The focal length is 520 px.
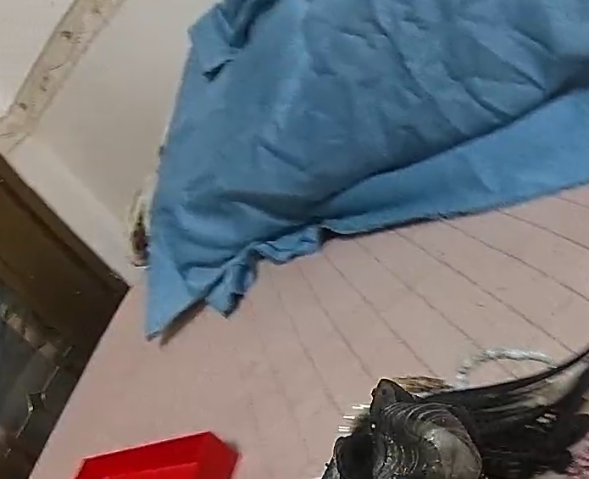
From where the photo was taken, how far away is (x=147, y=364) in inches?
26.92

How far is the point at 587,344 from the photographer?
9.96 inches

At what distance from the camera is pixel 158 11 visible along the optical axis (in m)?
0.92

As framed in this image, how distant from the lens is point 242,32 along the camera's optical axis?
2.657 ft

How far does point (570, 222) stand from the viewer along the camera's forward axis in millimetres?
343

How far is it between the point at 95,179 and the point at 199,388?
954mm

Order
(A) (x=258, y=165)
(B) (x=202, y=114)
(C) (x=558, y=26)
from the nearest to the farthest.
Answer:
1. (C) (x=558, y=26)
2. (A) (x=258, y=165)
3. (B) (x=202, y=114)

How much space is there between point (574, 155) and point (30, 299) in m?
1.23

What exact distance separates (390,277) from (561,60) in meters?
0.24

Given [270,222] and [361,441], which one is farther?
[270,222]

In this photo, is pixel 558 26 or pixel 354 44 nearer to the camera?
pixel 558 26

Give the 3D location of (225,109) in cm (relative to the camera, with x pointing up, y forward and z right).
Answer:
(19.0, 74.2, -10.4)

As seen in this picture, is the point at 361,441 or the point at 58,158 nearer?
the point at 361,441

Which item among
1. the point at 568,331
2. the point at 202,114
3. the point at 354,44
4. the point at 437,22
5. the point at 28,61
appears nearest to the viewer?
the point at 568,331

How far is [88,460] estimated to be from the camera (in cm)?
50.1

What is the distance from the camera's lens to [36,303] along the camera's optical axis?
1.21 metres

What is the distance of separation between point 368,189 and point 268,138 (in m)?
0.13

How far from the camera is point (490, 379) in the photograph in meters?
0.28

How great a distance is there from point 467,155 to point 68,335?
1.12 m

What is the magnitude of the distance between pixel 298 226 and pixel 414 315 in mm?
302

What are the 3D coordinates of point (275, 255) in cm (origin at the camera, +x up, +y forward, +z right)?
(-1.9, 64.4, -2.3)

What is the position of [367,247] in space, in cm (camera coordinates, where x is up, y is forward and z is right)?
(-0.8, 51.8, 7.2)

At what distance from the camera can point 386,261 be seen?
47.2 cm
